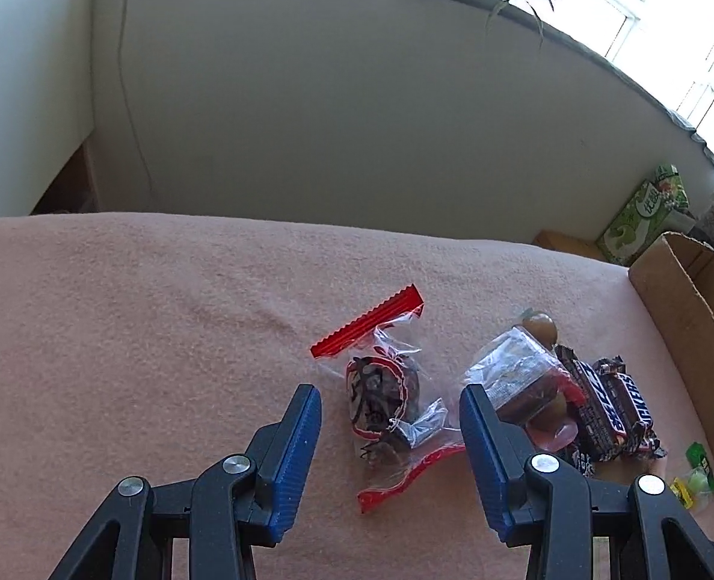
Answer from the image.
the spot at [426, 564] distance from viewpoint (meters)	0.118
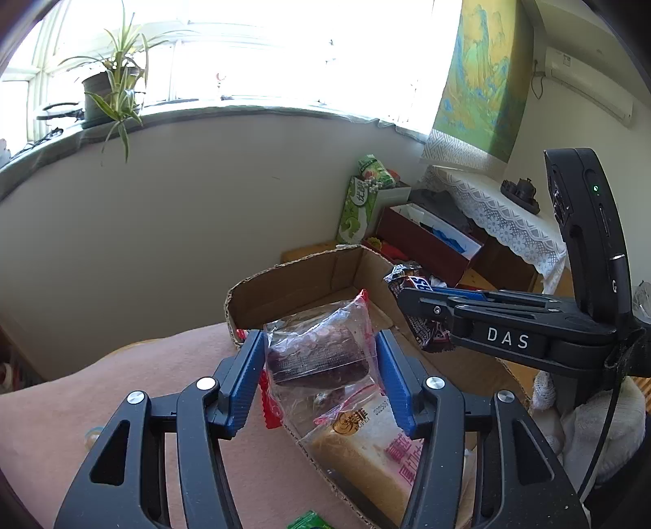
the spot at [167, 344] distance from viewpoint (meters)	0.214
